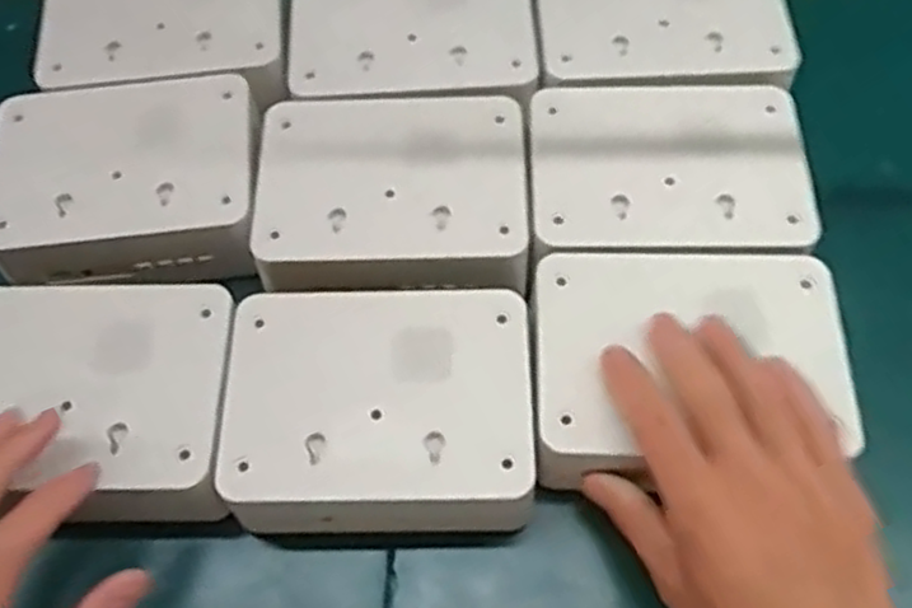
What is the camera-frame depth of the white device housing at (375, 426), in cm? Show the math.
Opposite edges: (221, 416), (533, 416)
True span parallel to the image plane ≈ 15.0 cm
Apparent span = 533 − 221 = 312 px
Focal length ≈ 870 px
Depth = focal length × true span ÷ apparent span = 870 × 15.0 ÷ 312 = 41.8 cm
